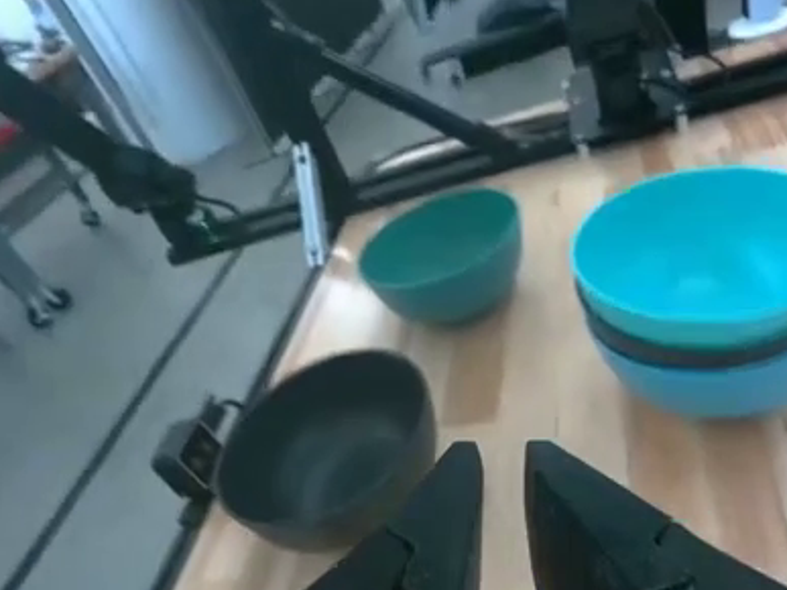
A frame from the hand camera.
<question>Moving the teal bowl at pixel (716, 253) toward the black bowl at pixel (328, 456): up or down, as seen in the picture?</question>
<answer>down</answer>
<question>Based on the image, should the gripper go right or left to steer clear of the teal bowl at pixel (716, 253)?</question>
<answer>left</answer>
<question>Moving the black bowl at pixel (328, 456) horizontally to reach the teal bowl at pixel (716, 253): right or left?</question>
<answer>right</answer>
